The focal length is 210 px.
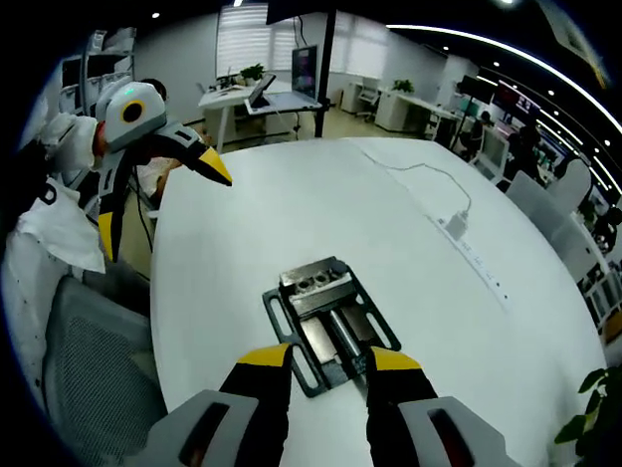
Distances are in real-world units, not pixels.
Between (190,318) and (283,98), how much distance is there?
0.87 meters

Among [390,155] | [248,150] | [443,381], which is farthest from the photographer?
[390,155]

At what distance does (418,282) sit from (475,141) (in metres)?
4.14

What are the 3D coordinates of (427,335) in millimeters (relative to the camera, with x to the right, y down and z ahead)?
(164, 142, 241)

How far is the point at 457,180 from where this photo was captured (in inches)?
23.90

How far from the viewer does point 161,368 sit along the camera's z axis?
0.594 ft

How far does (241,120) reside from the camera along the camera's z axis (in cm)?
306.3

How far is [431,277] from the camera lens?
313 mm

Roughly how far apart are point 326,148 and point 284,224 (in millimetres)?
372

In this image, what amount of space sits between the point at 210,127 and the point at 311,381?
297.3 cm

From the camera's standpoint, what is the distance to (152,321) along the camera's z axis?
226 mm

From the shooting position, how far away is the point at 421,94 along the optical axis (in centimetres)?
430.5

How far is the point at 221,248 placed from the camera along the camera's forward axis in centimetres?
33.0

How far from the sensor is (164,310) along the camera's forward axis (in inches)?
9.51

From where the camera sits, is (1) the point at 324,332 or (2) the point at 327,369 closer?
(2) the point at 327,369

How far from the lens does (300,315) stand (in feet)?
0.71

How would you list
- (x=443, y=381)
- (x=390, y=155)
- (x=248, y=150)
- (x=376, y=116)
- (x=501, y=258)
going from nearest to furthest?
(x=443, y=381) < (x=501, y=258) < (x=248, y=150) < (x=390, y=155) < (x=376, y=116)

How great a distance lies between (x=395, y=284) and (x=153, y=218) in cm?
82.3

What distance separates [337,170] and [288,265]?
0.32 m

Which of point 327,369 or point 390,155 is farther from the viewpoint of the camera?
point 390,155

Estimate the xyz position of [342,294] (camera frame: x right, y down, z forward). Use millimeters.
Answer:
(37, 70, 236)

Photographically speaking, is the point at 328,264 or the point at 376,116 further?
the point at 376,116

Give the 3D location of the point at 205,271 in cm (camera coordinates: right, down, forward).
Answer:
(-16.5, 5.6, 29.6)
